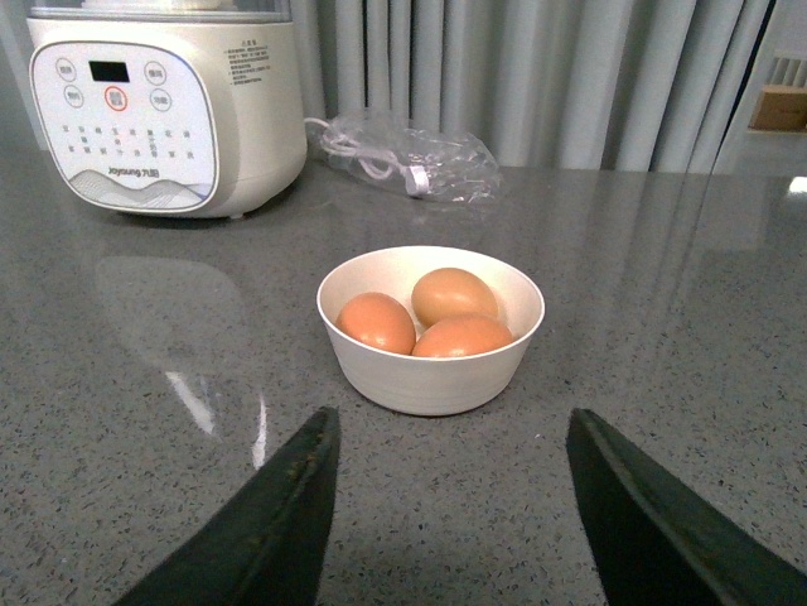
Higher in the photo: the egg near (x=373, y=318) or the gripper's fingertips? the egg near (x=373, y=318)
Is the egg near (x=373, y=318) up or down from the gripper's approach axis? down
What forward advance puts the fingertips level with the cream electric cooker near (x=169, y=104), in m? roughly 0.339 m
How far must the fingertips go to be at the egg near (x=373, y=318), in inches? roughly 6.3 in
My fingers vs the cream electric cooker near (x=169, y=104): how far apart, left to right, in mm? left by 192 mm
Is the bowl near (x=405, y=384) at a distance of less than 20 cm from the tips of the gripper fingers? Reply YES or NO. YES
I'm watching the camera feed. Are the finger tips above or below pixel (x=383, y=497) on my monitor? above
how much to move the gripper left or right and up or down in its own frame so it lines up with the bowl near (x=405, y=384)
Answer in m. left by 0.008 m / down by 0.077 m
